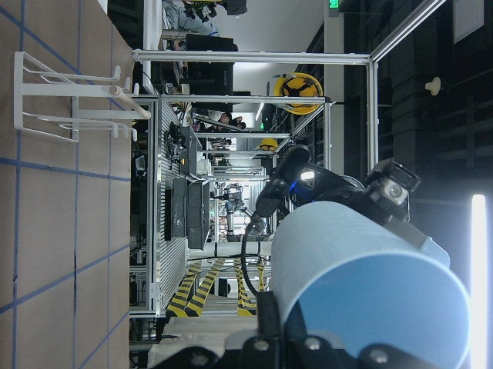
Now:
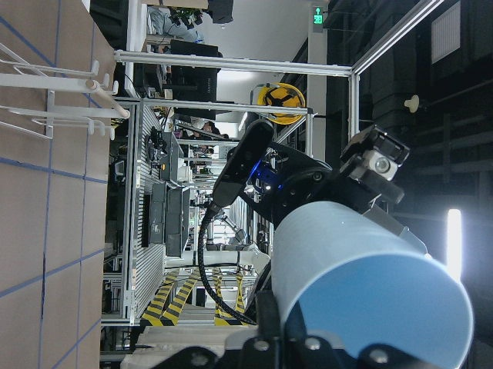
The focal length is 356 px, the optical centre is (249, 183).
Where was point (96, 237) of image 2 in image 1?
[122, 233]
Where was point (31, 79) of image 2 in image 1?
[58, 87]
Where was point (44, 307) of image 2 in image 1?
[77, 303]
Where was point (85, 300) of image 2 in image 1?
[114, 294]
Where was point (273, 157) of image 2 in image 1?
moved
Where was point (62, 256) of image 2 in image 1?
[92, 253]
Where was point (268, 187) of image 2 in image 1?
moved
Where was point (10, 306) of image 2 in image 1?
[47, 303]
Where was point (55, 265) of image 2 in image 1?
[86, 262]
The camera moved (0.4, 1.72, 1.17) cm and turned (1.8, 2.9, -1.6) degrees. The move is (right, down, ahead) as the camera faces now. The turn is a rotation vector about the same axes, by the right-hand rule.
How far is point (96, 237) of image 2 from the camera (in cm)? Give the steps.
Same point in image 1: (122, 233)
Lens distortion: small
With the camera's turn undone = (122, 233) rotated by (-1.8, -2.9, 1.6) degrees = (99, 242)
Shift in y = 242 - 237 = 5 px, too small to triangulate
Estimated depth ≈ 117.3 cm
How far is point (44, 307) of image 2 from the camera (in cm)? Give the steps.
Same point in image 1: (77, 303)
Lens distortion: small
With the camera's turn undone = (77, 303) rotated by (-1.8, -2.9, 1.6) degrees = (48, 314)
Shift in y = 314 - 307 = 7 px, too small to triangulate
Estimated depth ≈ 81.0 cm
